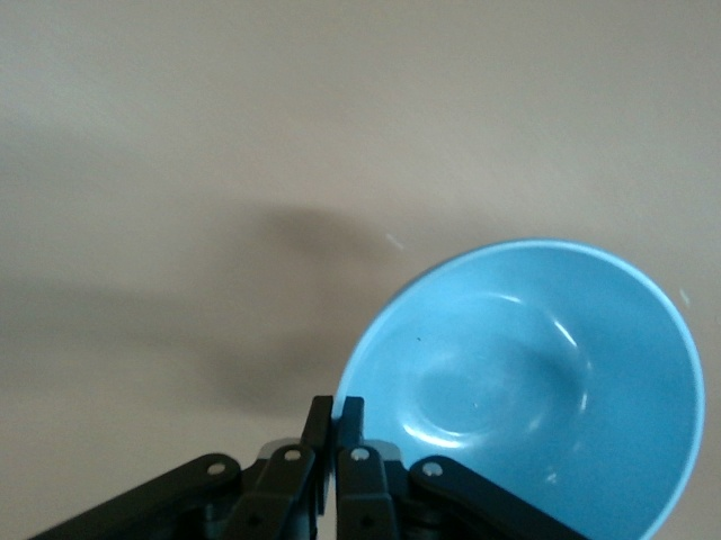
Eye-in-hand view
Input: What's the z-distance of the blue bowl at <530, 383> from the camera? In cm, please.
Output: approx. 19.1 cm
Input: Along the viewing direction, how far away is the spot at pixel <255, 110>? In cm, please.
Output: approx. 23.9 cm
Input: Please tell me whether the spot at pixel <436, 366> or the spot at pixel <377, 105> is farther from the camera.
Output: the spot at pixel <377, 105>
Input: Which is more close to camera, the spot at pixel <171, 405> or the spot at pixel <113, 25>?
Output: the spot at pixel <113, 25>
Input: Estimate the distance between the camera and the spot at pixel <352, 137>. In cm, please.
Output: approx. 25.4 cm
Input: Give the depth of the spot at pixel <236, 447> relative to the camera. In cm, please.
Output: approx. 28.5 cm
